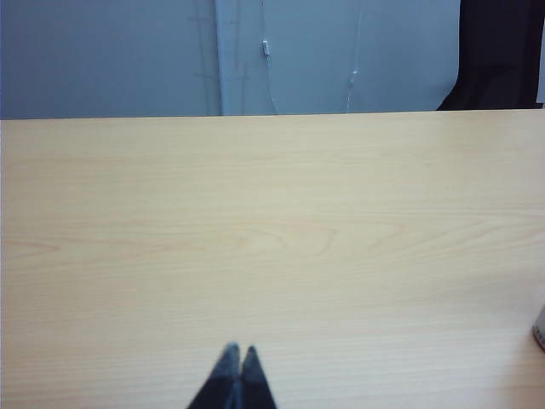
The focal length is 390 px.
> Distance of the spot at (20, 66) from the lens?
1.675 metres.
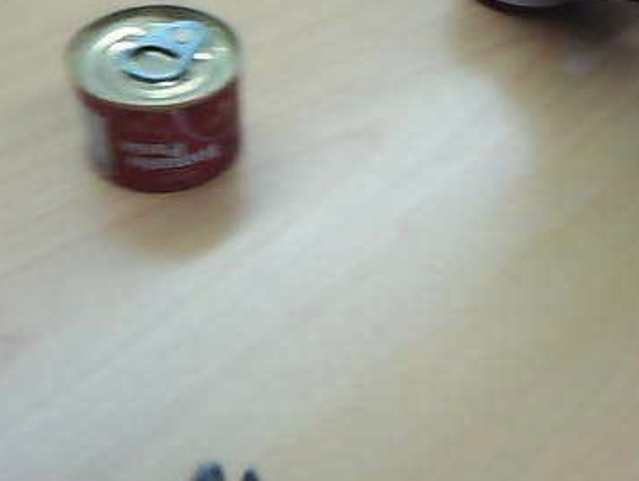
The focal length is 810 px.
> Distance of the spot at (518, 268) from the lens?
0.248 metres.
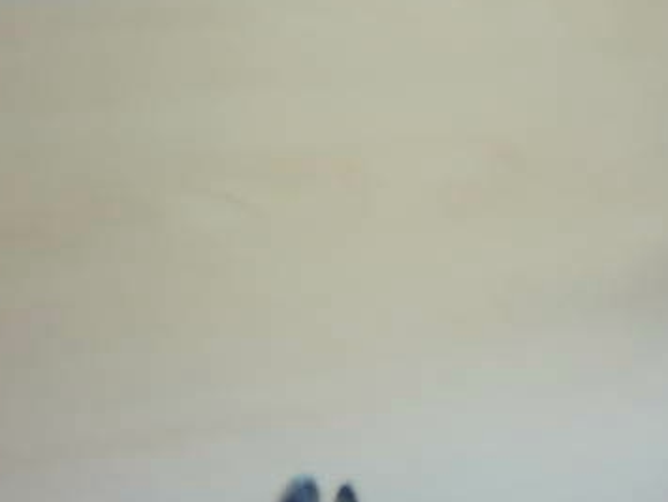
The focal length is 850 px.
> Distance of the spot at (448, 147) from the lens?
0.406 metres.
